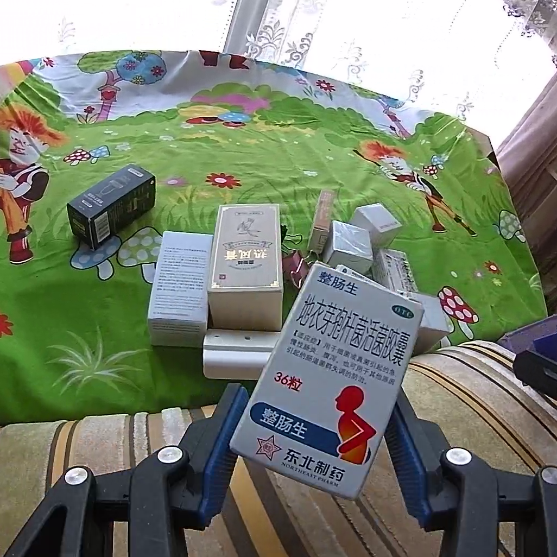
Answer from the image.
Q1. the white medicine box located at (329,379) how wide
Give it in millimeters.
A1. 39 millimeters wide.

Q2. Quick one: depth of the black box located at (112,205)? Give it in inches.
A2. About 10 inches.

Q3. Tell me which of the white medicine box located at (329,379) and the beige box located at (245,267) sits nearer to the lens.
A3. The white medicine box is the nearer one.

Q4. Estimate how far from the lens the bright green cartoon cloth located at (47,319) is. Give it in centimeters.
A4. The depth is 20 centimeters.

